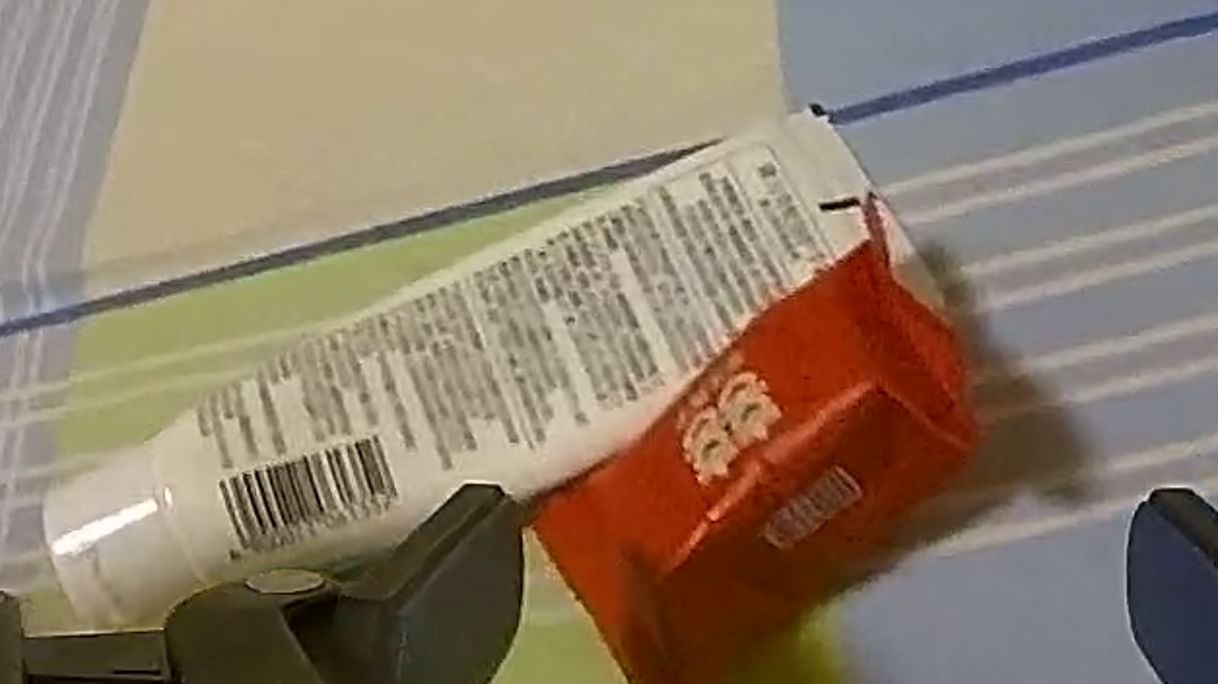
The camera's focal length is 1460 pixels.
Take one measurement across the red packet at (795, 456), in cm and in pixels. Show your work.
Actual size ≈ 6.0 cm
Endpoints: (594, 625), (950, 326)
Size in the image = √((950 − 594)² + (625 − 326)²) = 465 px
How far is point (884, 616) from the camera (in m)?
0.184
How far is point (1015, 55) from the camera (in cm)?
22.8
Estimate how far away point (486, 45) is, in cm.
26.1
